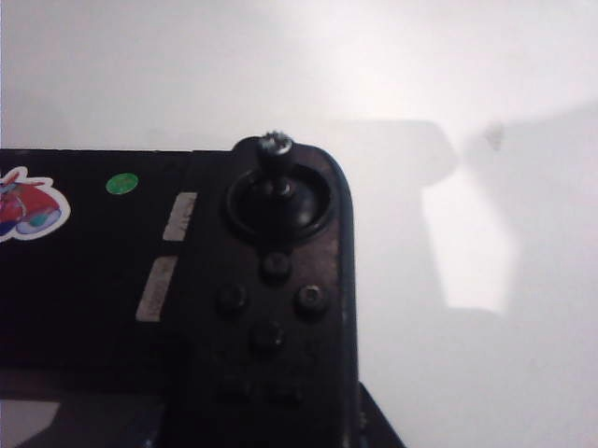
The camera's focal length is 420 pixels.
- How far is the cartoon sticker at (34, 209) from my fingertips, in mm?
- 94 millimetres in a straight line.
